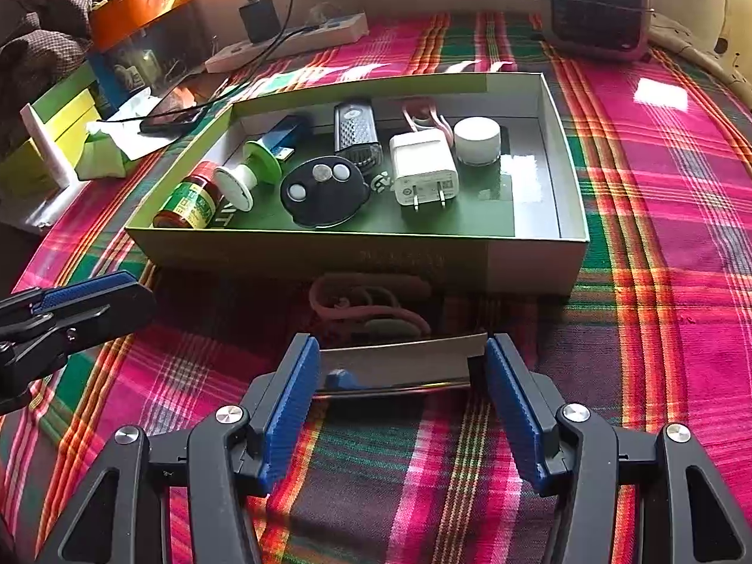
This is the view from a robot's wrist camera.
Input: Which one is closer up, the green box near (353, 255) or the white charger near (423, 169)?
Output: green box
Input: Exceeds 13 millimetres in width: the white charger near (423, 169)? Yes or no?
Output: yes
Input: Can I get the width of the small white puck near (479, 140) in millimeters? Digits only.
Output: 27
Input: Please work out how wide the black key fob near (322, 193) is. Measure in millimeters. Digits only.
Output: 45
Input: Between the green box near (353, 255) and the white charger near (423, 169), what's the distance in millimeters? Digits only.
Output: 63
